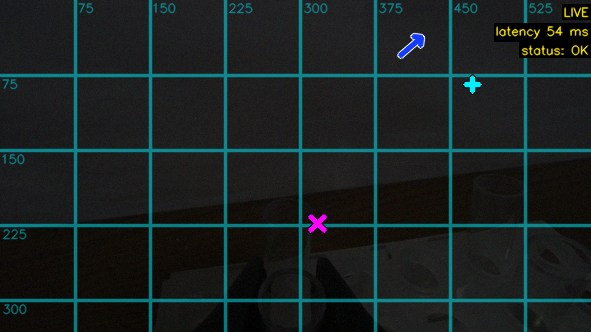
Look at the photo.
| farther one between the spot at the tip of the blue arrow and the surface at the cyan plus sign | the surface at the cyan plus sign |
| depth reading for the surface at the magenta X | 10.7 inches |
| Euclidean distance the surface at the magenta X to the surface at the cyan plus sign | 7.6 inches |
